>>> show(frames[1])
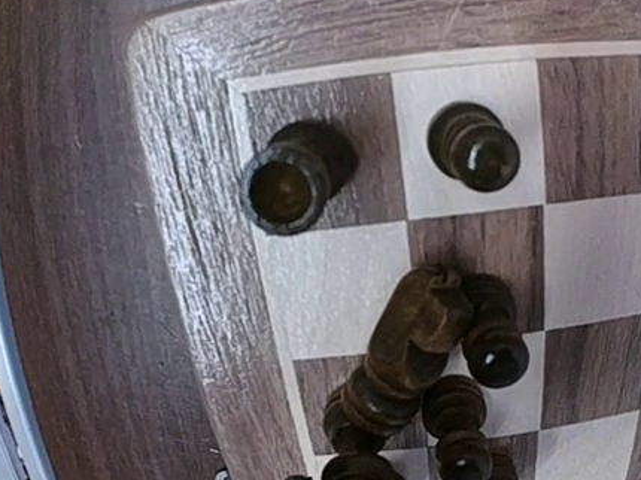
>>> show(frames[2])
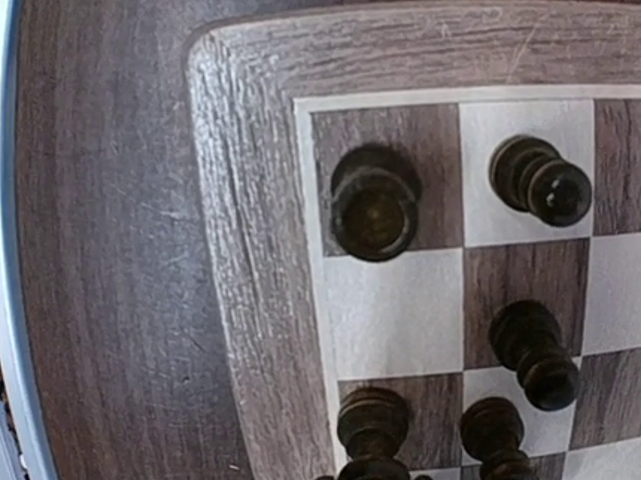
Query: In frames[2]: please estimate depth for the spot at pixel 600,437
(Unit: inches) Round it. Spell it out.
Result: five inches
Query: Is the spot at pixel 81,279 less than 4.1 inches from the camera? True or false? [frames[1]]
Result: false
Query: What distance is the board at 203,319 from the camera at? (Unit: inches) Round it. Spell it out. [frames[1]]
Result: five inches
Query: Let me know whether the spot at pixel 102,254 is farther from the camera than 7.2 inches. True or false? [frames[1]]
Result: false
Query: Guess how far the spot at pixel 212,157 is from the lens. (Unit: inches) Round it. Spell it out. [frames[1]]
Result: four inches
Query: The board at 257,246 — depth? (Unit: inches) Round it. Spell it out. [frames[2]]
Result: four inches
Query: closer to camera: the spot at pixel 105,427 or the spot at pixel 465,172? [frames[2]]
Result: the spot at pixel 465,172
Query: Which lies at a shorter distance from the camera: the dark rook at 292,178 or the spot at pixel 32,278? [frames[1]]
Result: the dark rook at 292,178
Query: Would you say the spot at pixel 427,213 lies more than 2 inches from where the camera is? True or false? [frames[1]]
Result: true
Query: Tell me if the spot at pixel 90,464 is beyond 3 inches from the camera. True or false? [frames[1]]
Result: true
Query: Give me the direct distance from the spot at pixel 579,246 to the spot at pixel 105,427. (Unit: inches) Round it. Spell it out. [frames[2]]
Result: six inches
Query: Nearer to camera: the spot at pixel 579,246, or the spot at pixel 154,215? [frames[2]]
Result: the spot at pixel 579,246
